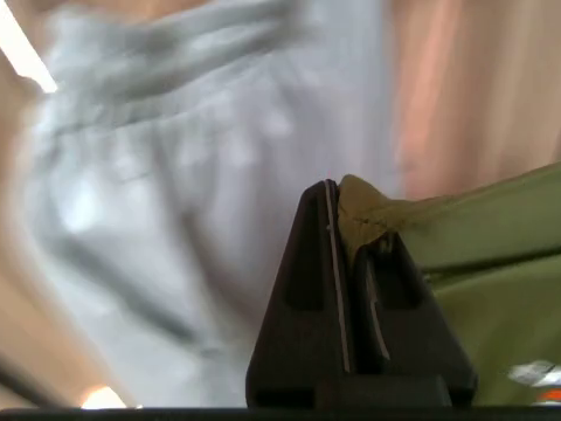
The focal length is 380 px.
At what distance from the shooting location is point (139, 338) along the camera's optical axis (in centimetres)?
19.4

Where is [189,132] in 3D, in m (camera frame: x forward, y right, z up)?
(0.193, -0.045, 0.039)

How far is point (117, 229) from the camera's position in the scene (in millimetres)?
162

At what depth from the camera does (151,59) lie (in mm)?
159

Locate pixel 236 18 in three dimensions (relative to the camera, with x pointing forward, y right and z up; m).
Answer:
(0.190, -0.022, 0.095)

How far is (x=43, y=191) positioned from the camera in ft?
0.479

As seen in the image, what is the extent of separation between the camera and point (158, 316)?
19.0cm

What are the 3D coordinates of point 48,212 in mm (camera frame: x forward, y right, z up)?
(148, -86, -1)

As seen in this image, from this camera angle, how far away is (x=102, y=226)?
15.6 centimetres

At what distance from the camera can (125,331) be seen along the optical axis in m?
0.189

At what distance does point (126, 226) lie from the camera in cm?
16.3

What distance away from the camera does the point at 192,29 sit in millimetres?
174
